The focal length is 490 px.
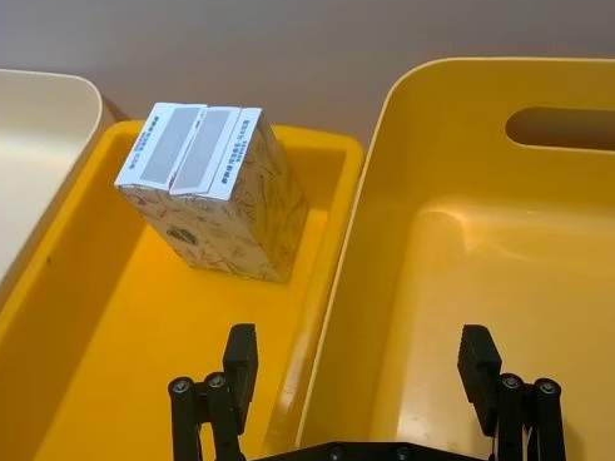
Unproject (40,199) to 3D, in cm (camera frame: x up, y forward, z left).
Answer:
(2.6, 41.9, 22.2)

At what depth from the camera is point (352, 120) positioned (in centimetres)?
32.1

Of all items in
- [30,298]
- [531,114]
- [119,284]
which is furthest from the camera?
[119,284]

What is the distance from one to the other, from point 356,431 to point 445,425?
0.186ft

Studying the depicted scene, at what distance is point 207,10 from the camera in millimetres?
279

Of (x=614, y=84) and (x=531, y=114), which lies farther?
(x=531, y=114)

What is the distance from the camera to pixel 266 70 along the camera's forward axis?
0.306 m

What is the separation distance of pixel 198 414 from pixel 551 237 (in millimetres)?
253

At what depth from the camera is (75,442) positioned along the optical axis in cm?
30.2

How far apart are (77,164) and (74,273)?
0.227ft

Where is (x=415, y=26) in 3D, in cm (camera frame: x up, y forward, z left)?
(10.3, 24.8, -5.4)

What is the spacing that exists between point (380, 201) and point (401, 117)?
1.90 inches

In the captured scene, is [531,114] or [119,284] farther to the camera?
[119,284]

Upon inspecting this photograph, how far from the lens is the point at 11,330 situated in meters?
0.274

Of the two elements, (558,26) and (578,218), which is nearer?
(558,26)

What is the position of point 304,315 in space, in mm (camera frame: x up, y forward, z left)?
(-41, 241, 1)

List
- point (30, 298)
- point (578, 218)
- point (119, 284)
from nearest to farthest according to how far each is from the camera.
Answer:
point (30, 298), point (578, 218), point (119, 284)

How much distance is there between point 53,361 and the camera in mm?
304

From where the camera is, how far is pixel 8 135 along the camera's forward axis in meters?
0.453

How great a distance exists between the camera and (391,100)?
9.56 inches

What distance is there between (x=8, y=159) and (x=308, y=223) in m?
0.296

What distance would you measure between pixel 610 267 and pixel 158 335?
0.948 ft

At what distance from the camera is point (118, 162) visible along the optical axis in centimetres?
34.0
